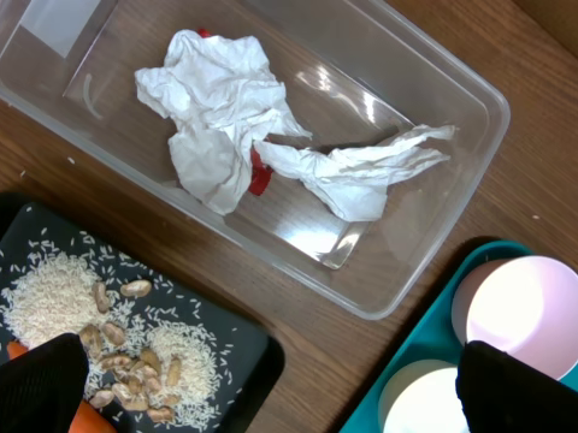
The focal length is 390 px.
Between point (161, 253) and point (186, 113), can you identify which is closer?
point (186, 113)

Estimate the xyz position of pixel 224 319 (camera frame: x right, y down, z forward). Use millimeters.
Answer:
(-59, 93, 352)

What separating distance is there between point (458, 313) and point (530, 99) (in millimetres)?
221

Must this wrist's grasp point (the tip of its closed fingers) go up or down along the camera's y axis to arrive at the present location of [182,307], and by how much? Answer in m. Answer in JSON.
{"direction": "down", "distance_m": 0.047}

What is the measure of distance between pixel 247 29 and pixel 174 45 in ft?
0.259

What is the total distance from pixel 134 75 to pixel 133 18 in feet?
0.156

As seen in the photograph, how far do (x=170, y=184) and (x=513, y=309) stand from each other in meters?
0.347

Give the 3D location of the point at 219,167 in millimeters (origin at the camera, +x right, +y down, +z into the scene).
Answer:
(-56, -39, 313)

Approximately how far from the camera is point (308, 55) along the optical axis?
1.147 feet

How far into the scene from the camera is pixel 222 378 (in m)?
0.356

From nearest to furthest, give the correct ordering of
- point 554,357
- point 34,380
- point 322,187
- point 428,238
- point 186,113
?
1. point 34,380
2. point 428,238
3. point 186,113
4. point 322,187
5. point 554,357

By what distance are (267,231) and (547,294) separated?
0.890 ft

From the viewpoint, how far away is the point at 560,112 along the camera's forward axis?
39.5 cm

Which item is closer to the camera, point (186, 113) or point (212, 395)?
point (186, 113)

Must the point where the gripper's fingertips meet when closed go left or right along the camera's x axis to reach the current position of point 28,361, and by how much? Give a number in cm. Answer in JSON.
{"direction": "left", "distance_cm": 4.6}

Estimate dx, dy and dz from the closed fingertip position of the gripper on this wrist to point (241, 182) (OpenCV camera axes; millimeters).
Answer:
(-34, -61, 218)

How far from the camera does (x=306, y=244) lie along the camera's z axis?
1.189 ft

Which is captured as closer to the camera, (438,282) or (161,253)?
(161,253)

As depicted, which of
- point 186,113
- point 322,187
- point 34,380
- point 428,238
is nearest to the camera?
point 34,380

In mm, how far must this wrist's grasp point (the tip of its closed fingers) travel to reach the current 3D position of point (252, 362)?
286

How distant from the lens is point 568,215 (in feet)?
1.325

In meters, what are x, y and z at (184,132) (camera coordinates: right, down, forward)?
(-0.084, -0.067, 0.310)

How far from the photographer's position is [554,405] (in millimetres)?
66

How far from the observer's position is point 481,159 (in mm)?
280

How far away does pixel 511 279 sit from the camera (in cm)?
37.9

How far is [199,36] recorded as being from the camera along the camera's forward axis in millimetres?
288

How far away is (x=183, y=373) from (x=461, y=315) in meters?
0.256
